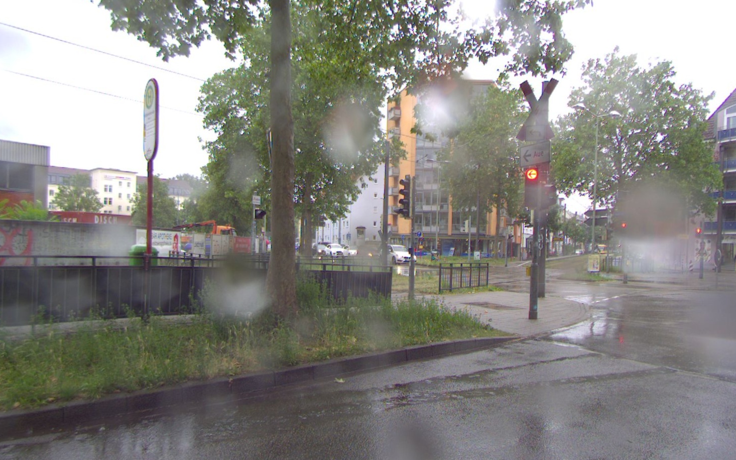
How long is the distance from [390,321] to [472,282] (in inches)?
460

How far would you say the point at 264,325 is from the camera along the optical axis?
6580mm

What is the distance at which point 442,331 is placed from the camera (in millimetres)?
8101

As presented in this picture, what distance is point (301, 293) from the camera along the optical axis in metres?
7.46

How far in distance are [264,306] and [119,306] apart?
2.08m

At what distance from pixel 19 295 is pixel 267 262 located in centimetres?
315

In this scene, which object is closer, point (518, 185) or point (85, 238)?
point (518, 185)

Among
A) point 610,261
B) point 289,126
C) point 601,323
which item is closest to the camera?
point 289,126

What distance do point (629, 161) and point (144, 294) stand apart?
46.7 metres

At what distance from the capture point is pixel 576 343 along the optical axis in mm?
7754

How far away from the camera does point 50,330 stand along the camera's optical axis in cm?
577

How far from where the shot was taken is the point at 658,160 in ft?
128

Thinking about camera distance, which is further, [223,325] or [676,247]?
[676,247]

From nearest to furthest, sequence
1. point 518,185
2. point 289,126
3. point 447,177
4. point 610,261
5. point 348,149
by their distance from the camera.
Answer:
1. point 289,126
2. point 518,185
3. point 348,149
4. point 610,261
5. point 447,177

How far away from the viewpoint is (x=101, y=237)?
17752mm

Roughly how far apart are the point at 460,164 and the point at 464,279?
3643cm

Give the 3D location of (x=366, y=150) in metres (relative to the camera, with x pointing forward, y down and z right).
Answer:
(31.66, -4.87, -0.12)

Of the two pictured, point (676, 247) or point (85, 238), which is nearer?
point (85, 238)

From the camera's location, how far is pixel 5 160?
19.3m

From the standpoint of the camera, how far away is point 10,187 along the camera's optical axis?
19366mm

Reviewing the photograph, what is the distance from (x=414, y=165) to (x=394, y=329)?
6131cm

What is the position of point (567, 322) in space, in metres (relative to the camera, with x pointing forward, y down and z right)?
(10.10, 1.79, 4.00)

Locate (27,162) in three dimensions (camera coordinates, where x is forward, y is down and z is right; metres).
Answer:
(19.80, -2.67, -14.02)
